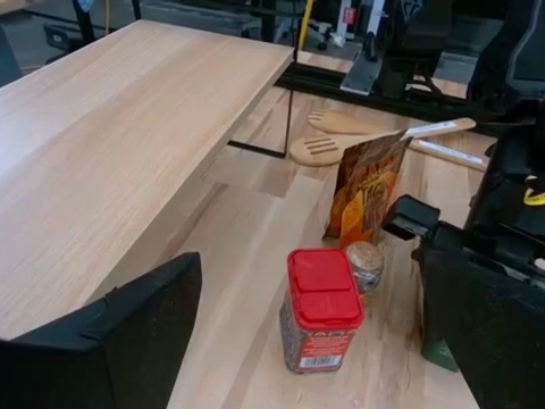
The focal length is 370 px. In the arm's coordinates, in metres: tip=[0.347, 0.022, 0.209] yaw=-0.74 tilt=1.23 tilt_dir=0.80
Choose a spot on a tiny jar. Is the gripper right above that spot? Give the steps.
Tiny jar: at (366, 264)
Spot straight below the gripper: (284, 376)
Offset right in the picture ≈ 0.082 m
Offset up in the picture ≈ 0.139 m
Picture right, in the arm's axes = (cos(yaw), sin(yaw)) = (cos(-0.74), sin(-0.74)) = (0.738, -0.674)
Picture up, in the arm's axes = (-sin(yaw), cos(yaw)) = (0.674, 0.738)
Move = offset right × picture right + offset up × picture up = 0.082 × (0.738, -0.674) + 0.139 × (0.674, 0.738) = (0.154, 0.047) m
New position = tip + move = (0.347, 0.022) + (0.154, 0.047) = (0.501, 0.069) m
Length of the move = √(0.154² + 0.047²) = 0.161 m
Lined up (within 0.02 m)? 0.161 ≥ 0.02, so no
